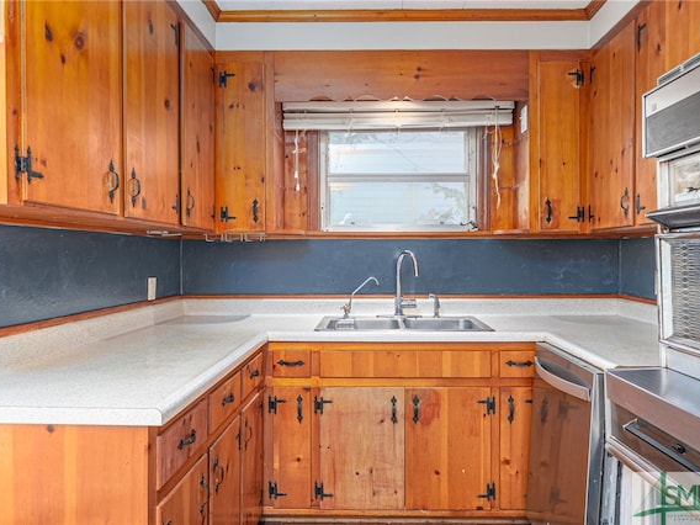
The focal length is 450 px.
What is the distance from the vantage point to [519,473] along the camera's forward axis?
206 centimetres

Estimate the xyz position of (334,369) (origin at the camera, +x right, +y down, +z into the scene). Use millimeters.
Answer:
(-70, 493, 2095)

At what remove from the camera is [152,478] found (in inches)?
42.3

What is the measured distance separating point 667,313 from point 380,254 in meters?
1.60

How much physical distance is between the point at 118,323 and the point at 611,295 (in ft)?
8.48

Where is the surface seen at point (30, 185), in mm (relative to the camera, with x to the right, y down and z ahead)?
(-762, -184, 1103)

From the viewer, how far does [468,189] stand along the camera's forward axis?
107 inches

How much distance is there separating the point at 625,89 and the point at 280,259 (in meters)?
1.93

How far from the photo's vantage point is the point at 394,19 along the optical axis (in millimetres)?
2359

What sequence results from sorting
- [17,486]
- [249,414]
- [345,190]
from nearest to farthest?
[17,486], [249,414], [345,190]

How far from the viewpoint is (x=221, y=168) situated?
7.86 ft

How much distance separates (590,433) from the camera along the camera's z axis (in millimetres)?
1490

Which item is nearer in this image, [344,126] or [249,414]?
[249,414]

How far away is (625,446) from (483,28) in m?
2.07

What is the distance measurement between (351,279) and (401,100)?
1.03m

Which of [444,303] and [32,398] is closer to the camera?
[32,398]

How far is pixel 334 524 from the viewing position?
210 centimetres

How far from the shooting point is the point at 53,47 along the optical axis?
3.82ft

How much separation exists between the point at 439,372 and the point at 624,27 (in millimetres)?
1789

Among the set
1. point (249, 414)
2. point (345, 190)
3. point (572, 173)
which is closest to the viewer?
point (249, 414)

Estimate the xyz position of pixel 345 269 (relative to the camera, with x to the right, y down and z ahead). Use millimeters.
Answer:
(-24, 40, 2666)

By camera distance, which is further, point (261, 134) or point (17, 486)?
point (261, 134)

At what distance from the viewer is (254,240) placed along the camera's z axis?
8.82 feet
